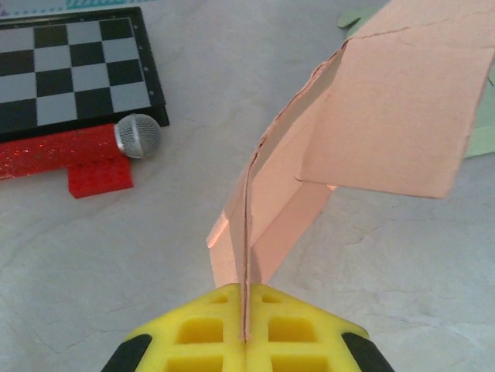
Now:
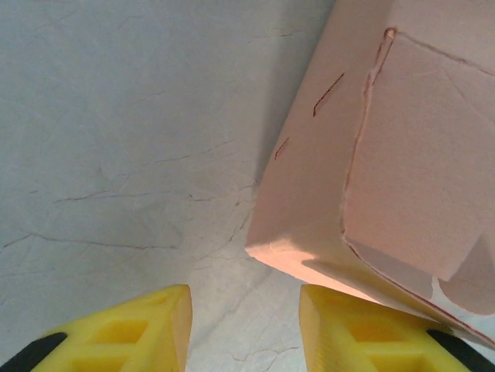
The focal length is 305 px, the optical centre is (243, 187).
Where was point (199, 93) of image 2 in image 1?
[168, 245]
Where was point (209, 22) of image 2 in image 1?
[170, 206]
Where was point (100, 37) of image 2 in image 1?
[120, 231]
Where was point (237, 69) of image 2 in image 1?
[187, 226]
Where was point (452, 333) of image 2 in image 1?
on the gripper
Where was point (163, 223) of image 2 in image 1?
[154, 315]
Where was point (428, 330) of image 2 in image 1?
on the gripper
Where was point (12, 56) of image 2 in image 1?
[86, 251]
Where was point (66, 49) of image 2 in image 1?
[106, 241]
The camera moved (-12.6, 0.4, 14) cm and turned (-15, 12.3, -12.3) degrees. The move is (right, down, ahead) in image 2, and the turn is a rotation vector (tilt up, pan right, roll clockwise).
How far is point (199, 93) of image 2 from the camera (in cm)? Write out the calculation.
In image 1: (168, 245)
Lens distortion: small
Without the rotation = (168, 245) rotated by (15, -12.3, 12.3) degrees = (92, 140)
Parallax in x = 92 - 199 = -107 px
Pixels from centre = 92 - 243 = -151 px
Depth = (focal length * move right - pixels from centre * move ahead) / parallax = (305 * (-12.6) - (-151) * 14) / (-107) = (-3843 - (-2114)) / (-107) = -1729 / (-107) = 16.2 cm
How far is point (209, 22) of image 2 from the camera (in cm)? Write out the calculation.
In image 1: (170, 206)
Lens distortion: small
Without the rotation = (170, 206) rotated by (15, -12.3, 12.3) degrees = (99, 98)
Parallax in x = 99 - 209 = -110 px
Pixels from centre = 99 - 243 = -144 px
Depth = (focal length * move right - pixels from centre * move ahead) / parallax = (305 * (-12.6) - (-144) * 14) / (-110) = (-3843 - (-2016)) / (-110) = -1827 / (-110) = 16.6 cm
